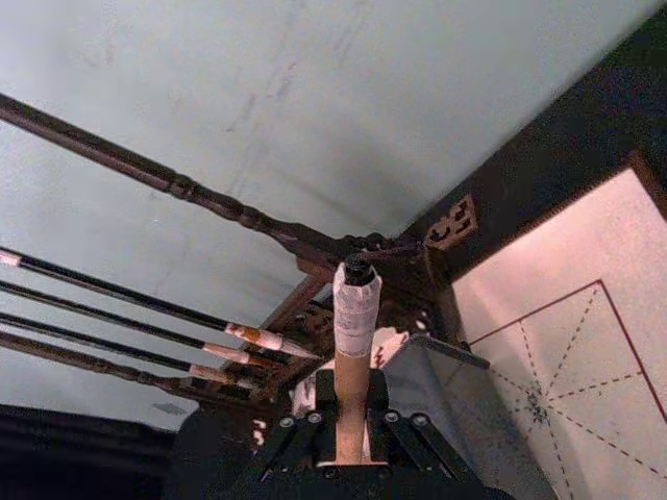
line length the handle at (353, 389) to the spot at (353, 441) - 0.028 m
the handle at (353, 389) depth (from camera) - 0.152 m
the spot at (292, 17) distance from the spot at (73, 374) - 0.739 m
depth at the spot at (73, 374) - 0.727 m
Euclidean distance the spot at (202, 463) to the spot at (584, 50) - 0.756 m
the spot at (484, 404) or the spot at (584, 50) farther away - The spot at (584, 50)
